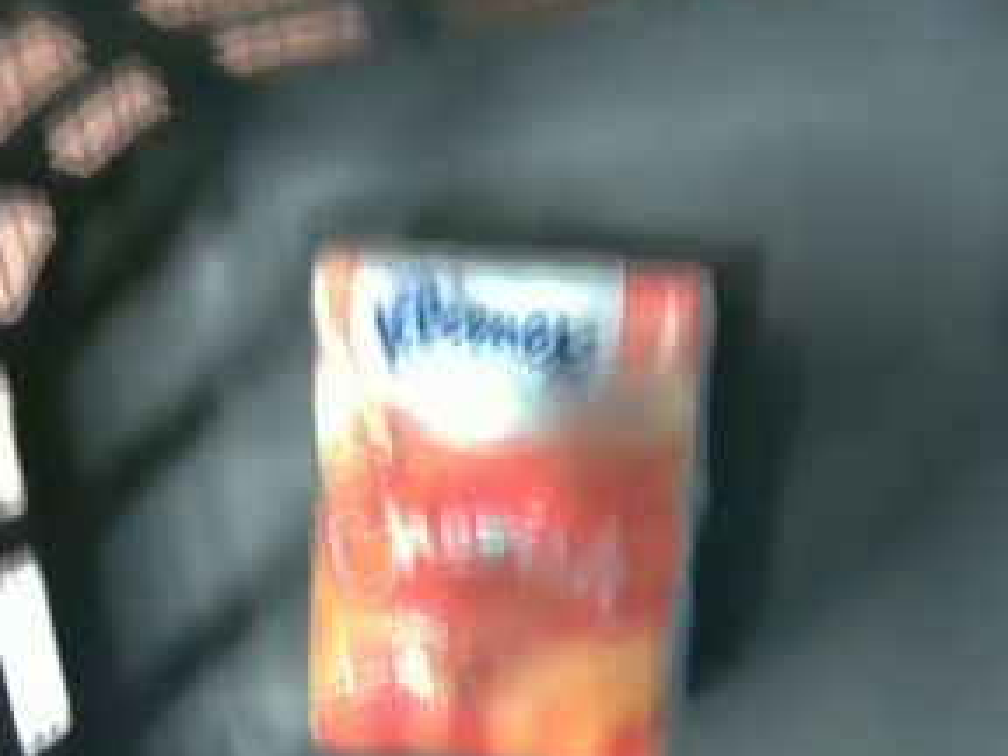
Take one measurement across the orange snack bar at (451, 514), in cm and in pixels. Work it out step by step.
Actual span ≈ 5.1 cm
Edge pixels: (318, 507), (696, 527)
Span in the image = √((696 − 318)² + (527 − 507)²) = 379 px
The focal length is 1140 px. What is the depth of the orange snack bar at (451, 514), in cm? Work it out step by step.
Distance from the camera = focal length × actual span / span in the image = 1140 × 5.1 / 379 = 15.3 cm
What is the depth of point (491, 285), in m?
0.149
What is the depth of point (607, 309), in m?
0.147
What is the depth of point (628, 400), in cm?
14.9
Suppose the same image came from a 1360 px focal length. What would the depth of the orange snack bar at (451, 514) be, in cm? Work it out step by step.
Distance from the camera = focal length × actual span / span in the image = 1360 × 5.1 / 379 = 18.3 cm
